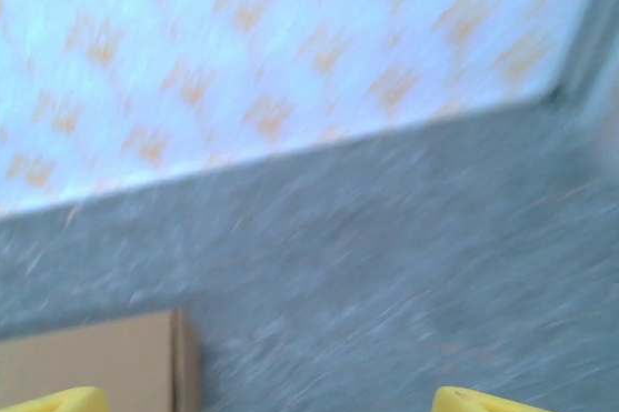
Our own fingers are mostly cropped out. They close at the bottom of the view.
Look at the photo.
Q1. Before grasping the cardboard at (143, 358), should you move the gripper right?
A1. No.

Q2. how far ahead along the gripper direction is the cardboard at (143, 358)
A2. 7.2 in.

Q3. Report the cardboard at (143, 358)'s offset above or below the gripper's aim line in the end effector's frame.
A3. 5.6 in down.

